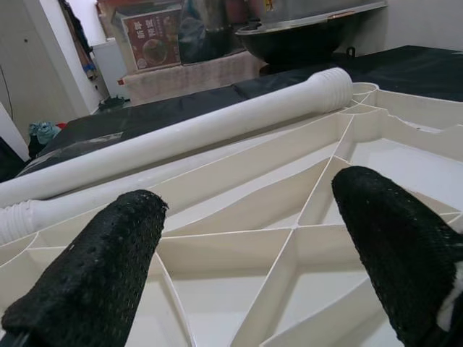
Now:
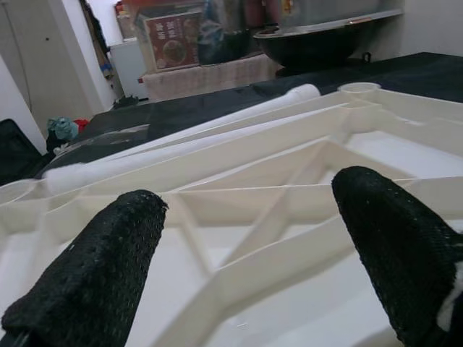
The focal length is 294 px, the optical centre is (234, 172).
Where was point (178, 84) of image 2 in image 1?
[160, 85]
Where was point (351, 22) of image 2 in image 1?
[334, 16]
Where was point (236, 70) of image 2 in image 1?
[219, 68]
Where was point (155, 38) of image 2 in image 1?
[134, 37]
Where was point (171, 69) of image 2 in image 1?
[153, 69]
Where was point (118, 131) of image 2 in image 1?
[91, 140]
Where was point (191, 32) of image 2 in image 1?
[171, 30]
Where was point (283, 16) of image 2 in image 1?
[265, 12]
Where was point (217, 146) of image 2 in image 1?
moved
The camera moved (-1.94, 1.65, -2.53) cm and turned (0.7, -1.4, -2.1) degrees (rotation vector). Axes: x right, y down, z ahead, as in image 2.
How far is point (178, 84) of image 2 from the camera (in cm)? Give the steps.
Match in image 1: (160, 85)
Lens distortion: small
Corrected for the turn = (160, 85) rotated by (-0.7, 1.4, 2.1) degrees = (171, 87)
Parallax in x = 171 − 178 = -7 px, too small to triangulate
Estimated depth ≈ 104.4 cm
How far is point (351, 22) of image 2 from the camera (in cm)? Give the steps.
Match in image 1: (334, 16)
Lens distortion: small
Corrected for the turn = (334, 16) rotated by (-0.7, 1.4, 2.1) degrees = (347, 23)
Parallax in x = 347 − 351 = -4 px, too small to triangulate
Estimated depth ≈ 72.7 cm
